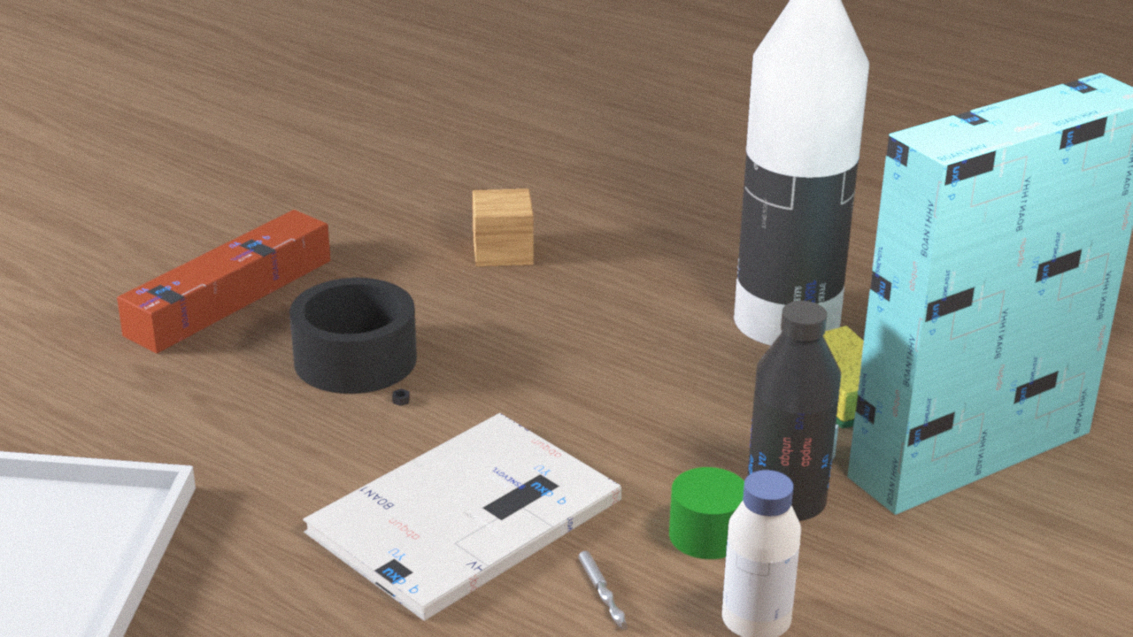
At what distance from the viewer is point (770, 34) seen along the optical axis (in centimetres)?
129.4

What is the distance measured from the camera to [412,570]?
112.9 centimetres

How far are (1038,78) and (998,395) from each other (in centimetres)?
76.3

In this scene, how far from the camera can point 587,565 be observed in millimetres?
1142

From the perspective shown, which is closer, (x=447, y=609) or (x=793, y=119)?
(x=447, y=609)

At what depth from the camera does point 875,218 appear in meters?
1.583

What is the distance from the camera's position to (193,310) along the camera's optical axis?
138.8cm

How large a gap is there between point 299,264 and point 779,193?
42.5cm

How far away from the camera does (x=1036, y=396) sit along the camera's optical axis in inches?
48.47

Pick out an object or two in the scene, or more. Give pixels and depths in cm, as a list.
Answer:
- box (223, 280): 140.4 cm
- cube (503, 227): 147.9 cm

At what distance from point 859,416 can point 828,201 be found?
7.82 inches

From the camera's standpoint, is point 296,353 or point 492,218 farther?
point 492,218

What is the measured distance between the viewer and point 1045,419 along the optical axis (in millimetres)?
1252

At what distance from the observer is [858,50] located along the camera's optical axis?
128.6 cm

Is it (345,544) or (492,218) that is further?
(492,218)

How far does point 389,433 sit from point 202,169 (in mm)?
490

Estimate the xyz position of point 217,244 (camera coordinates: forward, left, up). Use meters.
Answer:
(1.527, 0.312, 0.066)

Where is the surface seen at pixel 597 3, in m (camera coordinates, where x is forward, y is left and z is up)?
(2.043, -0.038, 0.377)
